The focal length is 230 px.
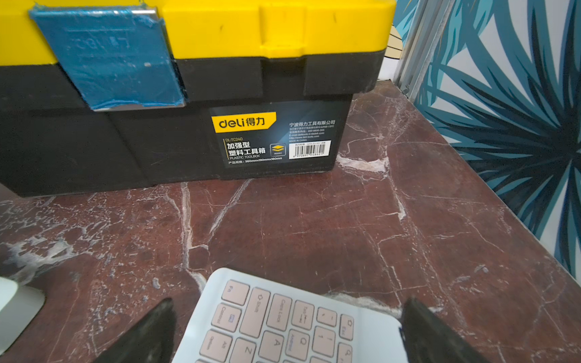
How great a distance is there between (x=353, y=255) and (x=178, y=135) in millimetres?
183

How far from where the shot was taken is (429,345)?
7.8 cm

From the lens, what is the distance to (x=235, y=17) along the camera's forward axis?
5.21 inches

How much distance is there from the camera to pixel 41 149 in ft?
0.611

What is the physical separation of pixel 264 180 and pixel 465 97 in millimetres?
330

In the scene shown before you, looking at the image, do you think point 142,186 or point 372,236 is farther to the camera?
point 142,186

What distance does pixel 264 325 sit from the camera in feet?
0.537

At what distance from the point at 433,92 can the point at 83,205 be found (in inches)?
20.80

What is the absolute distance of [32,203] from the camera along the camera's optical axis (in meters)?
0.229

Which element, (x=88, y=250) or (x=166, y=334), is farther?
(x=88, y=250)

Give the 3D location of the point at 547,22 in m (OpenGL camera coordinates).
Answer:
(0.275, 0.159, -0.246)

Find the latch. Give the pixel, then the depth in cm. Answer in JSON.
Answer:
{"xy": [109, 54], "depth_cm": 13.4}

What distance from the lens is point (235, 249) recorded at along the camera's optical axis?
0.669 ft

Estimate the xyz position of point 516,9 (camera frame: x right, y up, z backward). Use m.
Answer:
(0.269, 0.191, -0.272)

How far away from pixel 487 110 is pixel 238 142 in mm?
341

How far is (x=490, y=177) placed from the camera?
0.318m

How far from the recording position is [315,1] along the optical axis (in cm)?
13.6

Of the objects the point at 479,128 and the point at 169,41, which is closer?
the point at 169,41
